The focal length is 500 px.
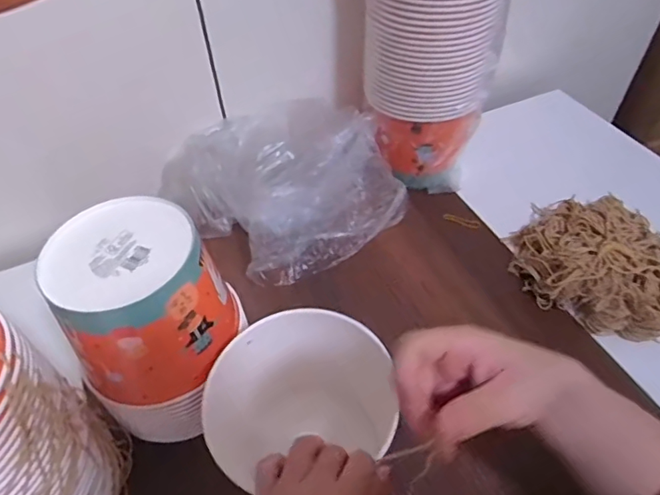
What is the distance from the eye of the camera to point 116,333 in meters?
0.410

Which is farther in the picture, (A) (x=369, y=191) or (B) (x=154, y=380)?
(A) (x=369, y=191)

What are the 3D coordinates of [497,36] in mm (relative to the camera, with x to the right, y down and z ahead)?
(210, -265, 613)

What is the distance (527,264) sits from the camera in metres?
0.654

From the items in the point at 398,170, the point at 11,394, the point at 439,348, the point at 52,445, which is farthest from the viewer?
the point at 398,170

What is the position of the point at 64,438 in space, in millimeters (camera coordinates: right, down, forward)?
(-218, 157, 422)

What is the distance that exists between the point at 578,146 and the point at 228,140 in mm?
654

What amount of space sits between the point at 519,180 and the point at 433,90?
0.500 meters

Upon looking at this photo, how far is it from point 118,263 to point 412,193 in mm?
459

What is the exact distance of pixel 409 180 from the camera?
803 millimetres

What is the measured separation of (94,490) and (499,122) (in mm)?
927

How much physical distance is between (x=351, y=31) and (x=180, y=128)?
287 millimetres

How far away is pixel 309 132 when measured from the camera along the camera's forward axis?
685mm

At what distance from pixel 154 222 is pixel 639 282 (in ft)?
1.826

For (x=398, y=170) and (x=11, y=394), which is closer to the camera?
(x=11, y=394)

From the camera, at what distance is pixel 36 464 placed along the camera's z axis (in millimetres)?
391

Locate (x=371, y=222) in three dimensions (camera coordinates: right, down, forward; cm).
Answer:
(5.9, -3.5, 69.4)

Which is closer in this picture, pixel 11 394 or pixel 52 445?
pixel 11 394

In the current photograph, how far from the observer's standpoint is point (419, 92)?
66.1 cm

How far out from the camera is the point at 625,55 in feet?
4.233

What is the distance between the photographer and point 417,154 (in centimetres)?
74.5

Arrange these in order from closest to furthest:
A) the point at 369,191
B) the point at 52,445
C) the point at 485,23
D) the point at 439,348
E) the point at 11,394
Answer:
the point at 439,348 → the point at 11,394 → the point at 52,445 → the point at 485,23 → the point at 369,191

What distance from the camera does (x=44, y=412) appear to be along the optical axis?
401mm
